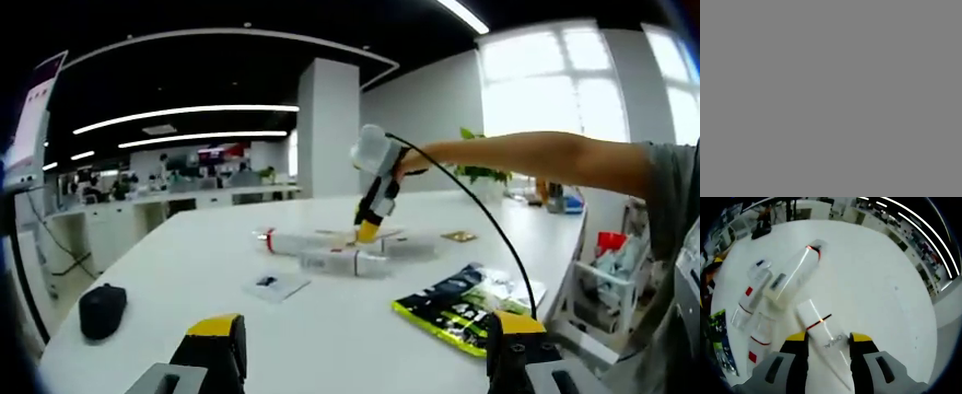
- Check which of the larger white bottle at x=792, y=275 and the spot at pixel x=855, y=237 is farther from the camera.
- The spot at pixel x=855, y=237
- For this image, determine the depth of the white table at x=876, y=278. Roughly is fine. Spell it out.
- Twenty-one centimetres
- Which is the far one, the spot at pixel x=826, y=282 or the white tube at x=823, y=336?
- The spot at pixel x=826, y=282
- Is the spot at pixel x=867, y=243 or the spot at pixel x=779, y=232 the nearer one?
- The spot at pixel x=779, y=232
